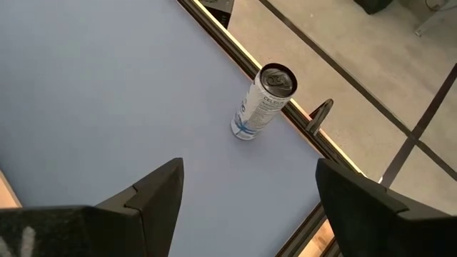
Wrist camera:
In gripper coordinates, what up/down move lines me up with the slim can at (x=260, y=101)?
Move 2.1 centimetres down.
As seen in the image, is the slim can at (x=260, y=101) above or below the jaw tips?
The slim can at (x=260, y=101) appears above the jaw tips in the image.
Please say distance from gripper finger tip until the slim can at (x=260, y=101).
It's 21.9 centimetres.
